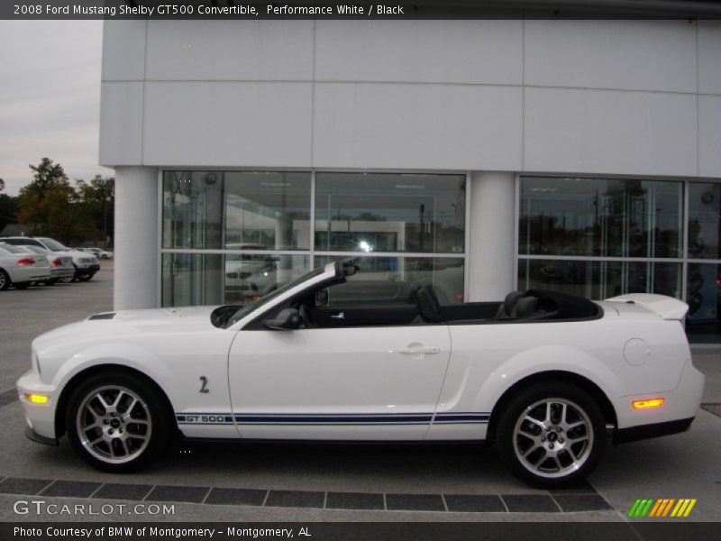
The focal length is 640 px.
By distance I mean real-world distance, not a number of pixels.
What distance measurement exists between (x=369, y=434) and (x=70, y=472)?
6.79 feet

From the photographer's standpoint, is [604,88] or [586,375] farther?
[604,88]

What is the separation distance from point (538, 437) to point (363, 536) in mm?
1364

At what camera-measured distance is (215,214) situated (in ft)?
31.3

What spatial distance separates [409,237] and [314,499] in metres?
5.85

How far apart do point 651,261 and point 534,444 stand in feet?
21.9

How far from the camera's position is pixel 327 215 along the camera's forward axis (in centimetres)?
936

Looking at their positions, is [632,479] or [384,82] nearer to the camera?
[632,479]

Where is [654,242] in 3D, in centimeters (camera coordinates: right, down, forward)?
(455, -44, 983)

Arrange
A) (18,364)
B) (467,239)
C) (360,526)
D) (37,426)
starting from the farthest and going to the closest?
(467,239), (18,364), (37,426), (360,526)

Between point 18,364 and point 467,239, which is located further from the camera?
point 467,239

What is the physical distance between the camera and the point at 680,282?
9812 mm

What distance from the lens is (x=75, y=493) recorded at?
3982 millimetres

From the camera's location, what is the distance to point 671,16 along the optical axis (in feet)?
29.4

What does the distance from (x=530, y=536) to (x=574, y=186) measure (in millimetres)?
7018

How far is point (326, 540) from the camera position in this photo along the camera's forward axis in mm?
3453

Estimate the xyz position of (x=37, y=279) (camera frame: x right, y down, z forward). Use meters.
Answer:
(-10.28, 0.30, 20.22)

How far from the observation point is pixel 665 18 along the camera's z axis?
29.6 feet

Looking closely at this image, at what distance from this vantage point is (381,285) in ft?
28.1

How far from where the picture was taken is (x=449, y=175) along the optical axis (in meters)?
9.31

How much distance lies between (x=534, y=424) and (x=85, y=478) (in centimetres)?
300

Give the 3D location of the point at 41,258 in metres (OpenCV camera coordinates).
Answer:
(-10.24, -0.39, 20.38)

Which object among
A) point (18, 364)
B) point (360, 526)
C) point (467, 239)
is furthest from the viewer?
point (467, 239)
